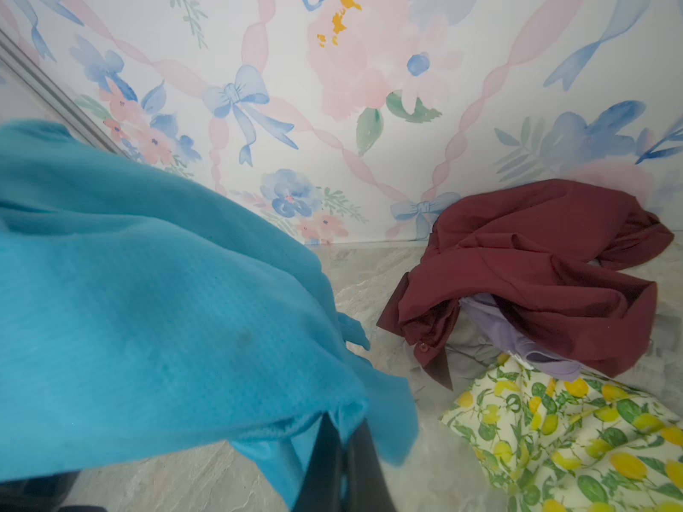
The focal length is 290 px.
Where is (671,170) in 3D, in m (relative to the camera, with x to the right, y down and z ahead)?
(0.479, -0.117, 0.412)

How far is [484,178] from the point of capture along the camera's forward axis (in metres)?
0.51

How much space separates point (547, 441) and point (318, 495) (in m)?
0.38

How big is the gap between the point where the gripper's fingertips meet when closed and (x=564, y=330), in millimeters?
312

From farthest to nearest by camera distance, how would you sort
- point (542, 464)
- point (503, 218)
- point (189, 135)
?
point (189, 135), point (503, 218), point (542, 464)

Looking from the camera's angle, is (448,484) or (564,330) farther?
(448,484)

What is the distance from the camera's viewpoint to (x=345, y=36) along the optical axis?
15.70 inches

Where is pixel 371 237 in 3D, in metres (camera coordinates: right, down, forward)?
(0.071, -0.044, 0.703)

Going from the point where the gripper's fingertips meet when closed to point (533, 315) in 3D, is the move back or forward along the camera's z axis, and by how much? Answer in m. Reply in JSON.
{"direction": "forward", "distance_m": 0.227}

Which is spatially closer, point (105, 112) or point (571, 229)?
point (571, 229)

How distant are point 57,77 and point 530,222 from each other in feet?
3.02

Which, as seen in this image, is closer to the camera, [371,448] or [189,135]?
[371,448]

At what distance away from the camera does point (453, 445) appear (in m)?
0.41

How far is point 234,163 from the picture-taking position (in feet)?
2.10

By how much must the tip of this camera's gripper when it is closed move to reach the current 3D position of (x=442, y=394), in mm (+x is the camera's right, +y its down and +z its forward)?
(153, 146, 338)

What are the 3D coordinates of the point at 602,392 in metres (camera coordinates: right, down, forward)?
(0.282, 0.138, 0.308)

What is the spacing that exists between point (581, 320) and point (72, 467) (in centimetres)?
39.9

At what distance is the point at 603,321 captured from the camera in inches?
11.61

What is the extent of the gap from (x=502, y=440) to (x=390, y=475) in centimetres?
17.7

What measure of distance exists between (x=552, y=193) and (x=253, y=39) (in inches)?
20.19

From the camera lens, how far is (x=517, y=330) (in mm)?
359

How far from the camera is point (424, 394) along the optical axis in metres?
0.45

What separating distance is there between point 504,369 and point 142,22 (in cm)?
71.8

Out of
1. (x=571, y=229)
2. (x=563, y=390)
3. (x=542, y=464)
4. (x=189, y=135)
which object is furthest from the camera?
(x=189, y=135)

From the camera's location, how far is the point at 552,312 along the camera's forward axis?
33.7 centimetres

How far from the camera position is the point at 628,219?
0.46m

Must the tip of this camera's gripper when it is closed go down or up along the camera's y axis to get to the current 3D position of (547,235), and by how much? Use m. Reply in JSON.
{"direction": "up", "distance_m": 0.078}
